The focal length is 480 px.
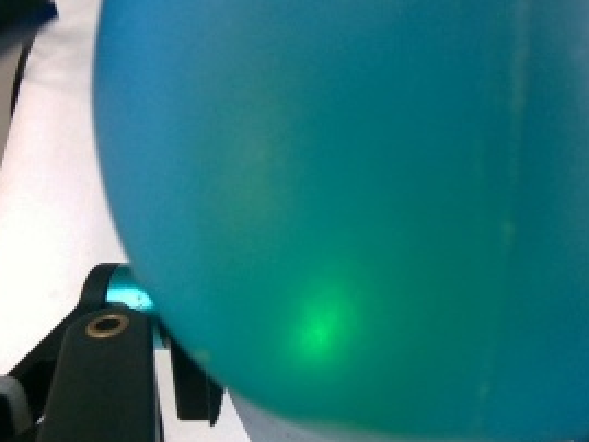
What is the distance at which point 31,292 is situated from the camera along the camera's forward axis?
241 millimetres

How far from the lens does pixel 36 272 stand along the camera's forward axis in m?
0.246

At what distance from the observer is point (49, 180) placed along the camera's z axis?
0.896ft

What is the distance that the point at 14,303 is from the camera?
9.35 inches

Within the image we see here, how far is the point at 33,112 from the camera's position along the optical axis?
29.6 cm

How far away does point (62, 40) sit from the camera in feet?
1.073

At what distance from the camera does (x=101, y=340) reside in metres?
0.071

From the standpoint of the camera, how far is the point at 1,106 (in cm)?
112.3

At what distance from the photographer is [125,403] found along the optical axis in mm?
59
